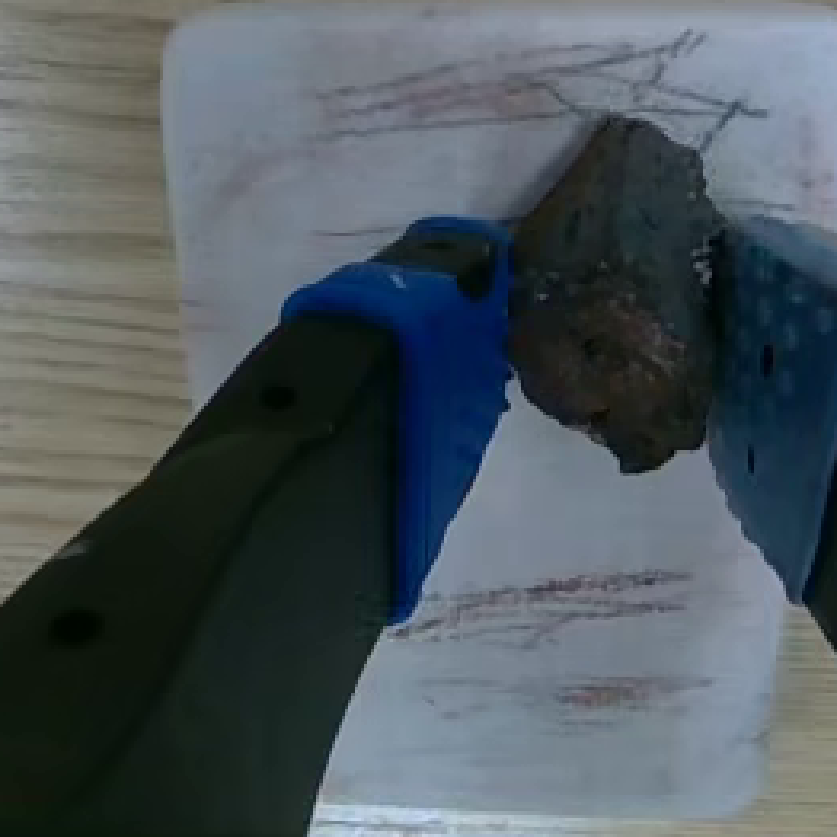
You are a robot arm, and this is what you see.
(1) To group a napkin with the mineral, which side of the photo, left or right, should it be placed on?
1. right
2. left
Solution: 1
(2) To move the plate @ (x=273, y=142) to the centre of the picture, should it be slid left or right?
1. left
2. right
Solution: 2
